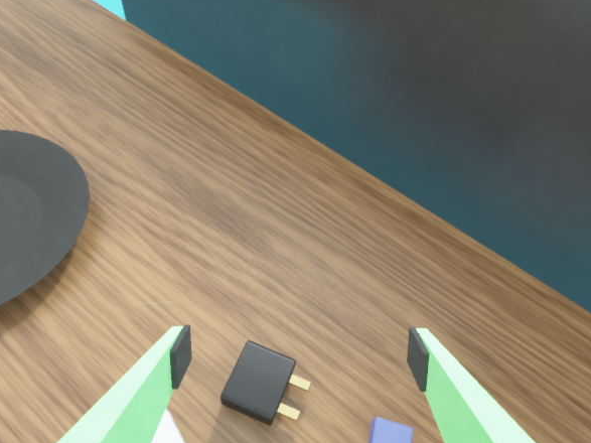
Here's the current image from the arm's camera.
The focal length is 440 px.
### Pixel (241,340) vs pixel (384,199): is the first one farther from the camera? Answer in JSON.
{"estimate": false}

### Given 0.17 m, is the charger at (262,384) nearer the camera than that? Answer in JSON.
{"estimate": false}

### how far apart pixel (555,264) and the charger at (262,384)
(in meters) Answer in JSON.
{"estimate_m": 0.439}

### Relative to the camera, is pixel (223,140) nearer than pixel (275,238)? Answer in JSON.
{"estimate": false}

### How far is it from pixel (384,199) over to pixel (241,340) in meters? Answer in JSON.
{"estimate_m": 0.206}

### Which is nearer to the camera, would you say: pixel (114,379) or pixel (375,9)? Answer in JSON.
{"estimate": "pixel (114,379)"}

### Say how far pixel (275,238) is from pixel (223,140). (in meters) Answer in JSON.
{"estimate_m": 0.138}

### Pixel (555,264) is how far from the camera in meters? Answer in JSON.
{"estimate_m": 0.556}

